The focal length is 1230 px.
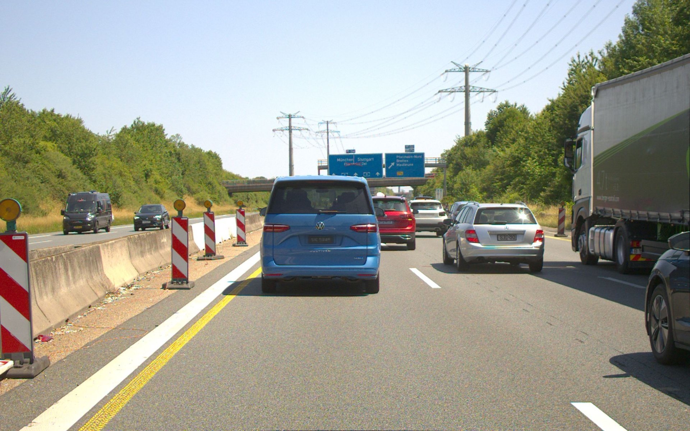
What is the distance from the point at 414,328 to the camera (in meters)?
14.5

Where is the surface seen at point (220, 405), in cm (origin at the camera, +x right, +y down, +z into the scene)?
(-90, 142, 904)

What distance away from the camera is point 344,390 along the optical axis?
31.9 ft

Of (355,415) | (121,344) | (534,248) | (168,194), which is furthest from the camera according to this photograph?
(534,248)

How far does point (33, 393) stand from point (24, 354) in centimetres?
97

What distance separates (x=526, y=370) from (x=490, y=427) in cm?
272

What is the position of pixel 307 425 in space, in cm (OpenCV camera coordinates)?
(-24, 142, 823)

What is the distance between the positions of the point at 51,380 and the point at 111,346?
8.20 feet

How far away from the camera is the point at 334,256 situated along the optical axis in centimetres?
1877

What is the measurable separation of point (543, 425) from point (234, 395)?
2493mm

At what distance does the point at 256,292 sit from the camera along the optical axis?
20231 mm

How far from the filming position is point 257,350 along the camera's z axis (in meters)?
12.2

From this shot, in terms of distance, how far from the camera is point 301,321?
15165 mm

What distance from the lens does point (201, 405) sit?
895 cm

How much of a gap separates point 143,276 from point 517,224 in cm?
752

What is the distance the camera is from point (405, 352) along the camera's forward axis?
1207 centimetres

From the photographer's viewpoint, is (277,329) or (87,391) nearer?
(87,391)

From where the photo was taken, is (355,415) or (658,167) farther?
(658,167)

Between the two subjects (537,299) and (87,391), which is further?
(537,299)

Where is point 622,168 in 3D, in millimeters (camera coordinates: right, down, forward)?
(5790, -873, 25473)

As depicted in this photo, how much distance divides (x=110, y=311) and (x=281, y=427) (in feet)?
29.1

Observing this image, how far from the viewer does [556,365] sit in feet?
36.8

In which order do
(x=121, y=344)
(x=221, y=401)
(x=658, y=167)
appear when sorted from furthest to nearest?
(x=658, y=167) > (x=121, y=344) > (x=221, y=401)
